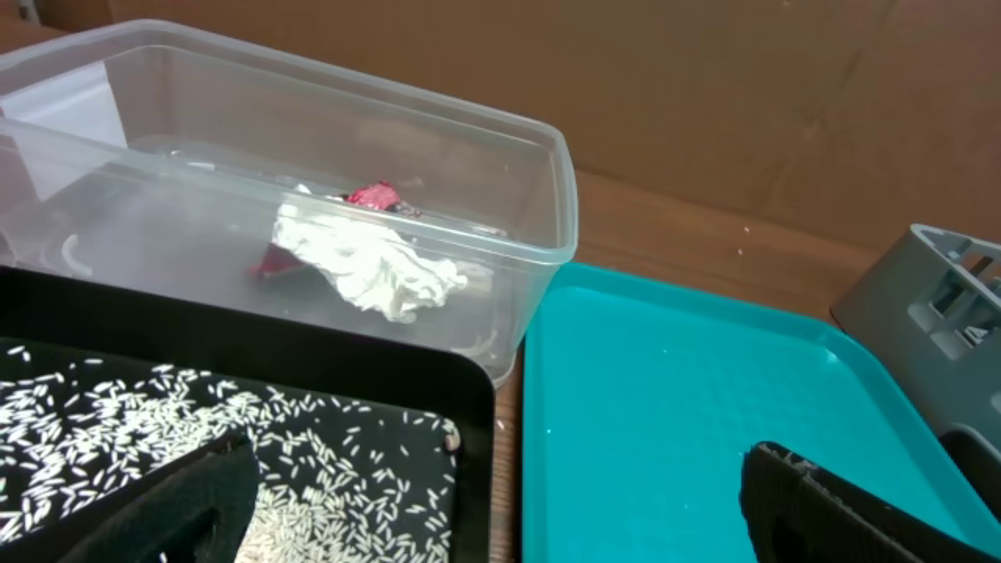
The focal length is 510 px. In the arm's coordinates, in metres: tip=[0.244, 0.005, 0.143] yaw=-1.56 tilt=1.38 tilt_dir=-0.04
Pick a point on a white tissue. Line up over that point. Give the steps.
White tissue: at (391, 282)
Going straight down, the gripper lands: below the picture
Offset right in the picture ≈ -0.034 m
Offset up in the picture ≈ 0.160 m
Picture right, in the arm's axes = (cos(yaw), sin(yaw)) = (cos(-1.56), sin(-1.56)) = (0.011, -1.000)
Picture up, in the arm's axes = (-sin(yaw), cos(yaw)) = (1.000, 0.011)
Move = offset right * picture right + offset up * picture up = -0.034 * (0.011, -1.000) + 0.160 * (1.000, 0.011) = (0.160, 0.036) m
Goal = tip + move = (0.244, 0.005) + (0.160, 0.036) = (0.404, 0.041) m
Length of the move = sqrt(0.160^2 + 0.036^2) = 0.164 m
Lined up before the move (within 0.02 m)? 0.164 >= 0.02, so no
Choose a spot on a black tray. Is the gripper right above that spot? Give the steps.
Black tray: at (60, 311)
Going straight down, the gripper lands: below the picture
Offset right in the picture ≈ -0.188 m
Offset up in the picture ≈ 0.132 m
Picture right, in the arm's axes = (cos(yaw), sin(yaw)) = (cos(-1.56), sin(-1.56)) = (0.011, -1.000)
Picture up, in the arm's axes = (-sin(yaw), cos(yaw)) = (1.000, 0.011)
Move = offset right * picture right + offset up * picture up = -0.188 * (0.011, -1.000) + 0.132 * (1.000, 0.011) = (0.130, 0.189) m
Goal = tip + move = (0.244, 0.005) + (0.130, 0.189) = (0.374, 0.194) m
Length of the move = sqrt(0.130^2 + 0.189^2) = 0.229 m
Lined up (within 0.02 m)? 0.229 >= 0.02, so no
